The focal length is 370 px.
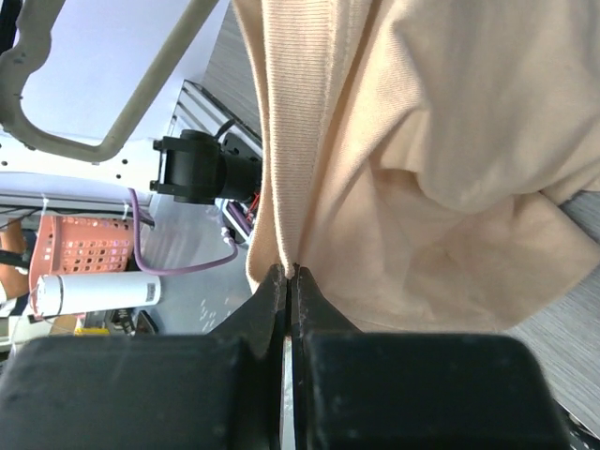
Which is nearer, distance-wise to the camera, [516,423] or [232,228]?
[516,423]

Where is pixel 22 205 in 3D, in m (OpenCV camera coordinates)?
(-0.491, -0.042, 0.657)

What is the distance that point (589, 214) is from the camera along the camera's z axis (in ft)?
0.865

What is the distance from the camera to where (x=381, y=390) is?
0.031 m

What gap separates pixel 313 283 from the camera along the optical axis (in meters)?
0.120

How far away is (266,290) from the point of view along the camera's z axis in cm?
11.2

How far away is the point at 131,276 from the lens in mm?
725

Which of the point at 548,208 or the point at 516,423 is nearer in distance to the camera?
the point at 516,423

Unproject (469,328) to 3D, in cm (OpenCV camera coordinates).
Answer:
(12.9, 7.4, 27.1)

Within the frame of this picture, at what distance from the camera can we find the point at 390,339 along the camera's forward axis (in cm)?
3.4

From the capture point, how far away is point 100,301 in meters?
0.673

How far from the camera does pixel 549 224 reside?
10.58 inches

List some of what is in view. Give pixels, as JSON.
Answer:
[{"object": "t-shirt", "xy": [422, 141]}]

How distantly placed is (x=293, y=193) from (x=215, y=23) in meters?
0.639

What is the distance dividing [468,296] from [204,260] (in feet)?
1.516

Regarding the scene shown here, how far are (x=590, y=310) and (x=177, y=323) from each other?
62.8 centimetres

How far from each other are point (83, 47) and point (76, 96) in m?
0.083

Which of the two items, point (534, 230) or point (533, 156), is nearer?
point (533, 156)
